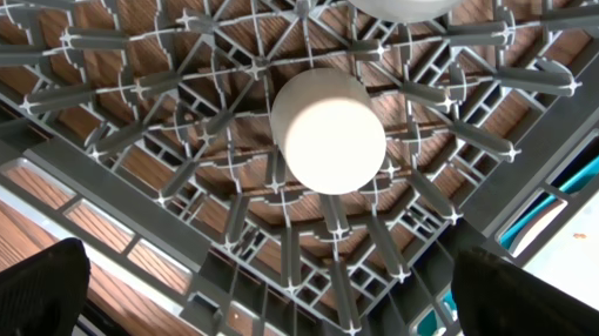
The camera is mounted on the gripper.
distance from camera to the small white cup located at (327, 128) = 20.9 cm
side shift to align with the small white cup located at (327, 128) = right 3.0 cm
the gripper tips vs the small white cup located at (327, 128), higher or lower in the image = lower
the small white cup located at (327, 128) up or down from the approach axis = down
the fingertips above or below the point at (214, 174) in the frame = below
